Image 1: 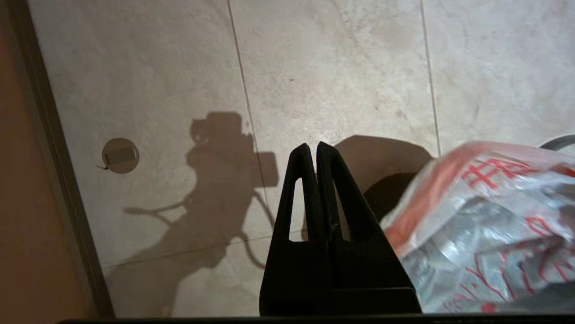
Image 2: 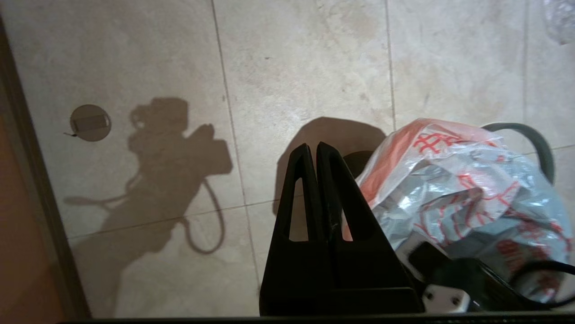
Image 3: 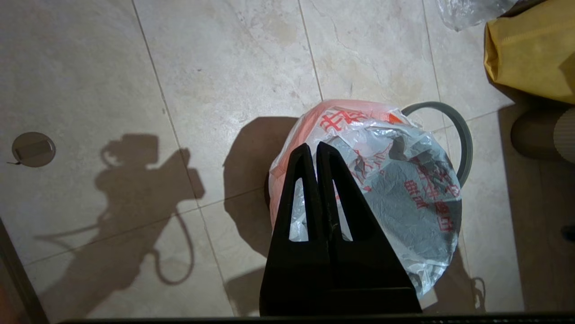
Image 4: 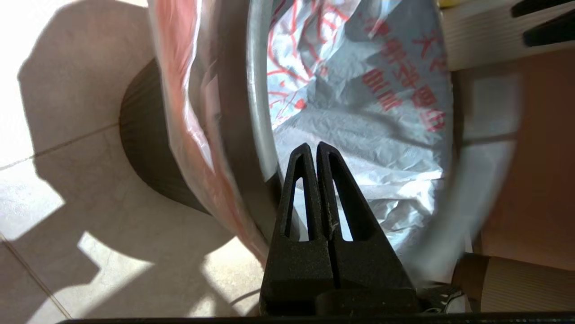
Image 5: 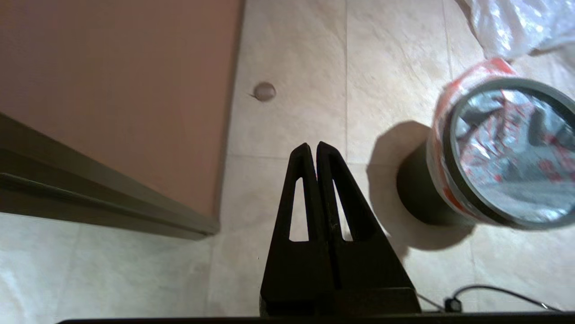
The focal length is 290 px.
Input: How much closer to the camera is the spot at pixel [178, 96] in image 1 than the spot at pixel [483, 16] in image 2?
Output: 83 mm
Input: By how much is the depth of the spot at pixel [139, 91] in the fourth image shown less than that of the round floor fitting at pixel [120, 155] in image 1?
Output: 200 mm
